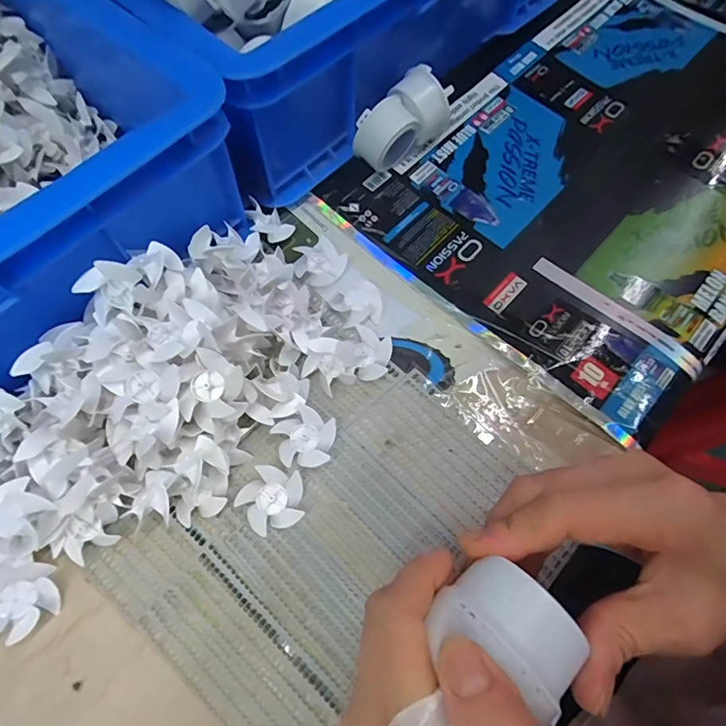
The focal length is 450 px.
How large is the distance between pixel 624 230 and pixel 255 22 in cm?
30.9

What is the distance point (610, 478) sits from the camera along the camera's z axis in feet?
0.587

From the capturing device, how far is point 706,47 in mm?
471

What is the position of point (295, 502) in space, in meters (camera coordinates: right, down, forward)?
(-0.041, 0.086, 0.277)

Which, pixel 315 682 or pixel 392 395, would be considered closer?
pixel 315 682

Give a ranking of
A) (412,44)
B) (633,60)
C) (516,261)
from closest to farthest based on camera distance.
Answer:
(516,261) < (412,44) < (633,60)

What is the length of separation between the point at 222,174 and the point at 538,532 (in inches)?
10.88

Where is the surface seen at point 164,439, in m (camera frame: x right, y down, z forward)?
(-0.108, 0.041, 0.245)

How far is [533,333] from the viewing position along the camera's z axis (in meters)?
0.327

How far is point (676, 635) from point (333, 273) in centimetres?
27.6

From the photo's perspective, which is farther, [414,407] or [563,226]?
[563,226]

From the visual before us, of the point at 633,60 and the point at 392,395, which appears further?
the point at 633,60

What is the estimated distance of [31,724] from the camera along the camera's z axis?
238mm

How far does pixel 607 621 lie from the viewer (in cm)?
17.0

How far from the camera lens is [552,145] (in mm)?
401

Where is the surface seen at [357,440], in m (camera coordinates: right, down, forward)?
(-0.003, 0.051, 0.298)

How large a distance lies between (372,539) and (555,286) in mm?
229

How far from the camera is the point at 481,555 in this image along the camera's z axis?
0.587 ft

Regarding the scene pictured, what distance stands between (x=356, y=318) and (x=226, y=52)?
0.178 m

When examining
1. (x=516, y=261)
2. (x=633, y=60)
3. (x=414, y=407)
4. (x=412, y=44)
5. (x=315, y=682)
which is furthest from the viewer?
(x=633, y=60)

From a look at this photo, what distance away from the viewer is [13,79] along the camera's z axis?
0.329 meters

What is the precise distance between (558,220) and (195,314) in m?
0.294

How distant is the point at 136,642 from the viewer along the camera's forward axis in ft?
0.828
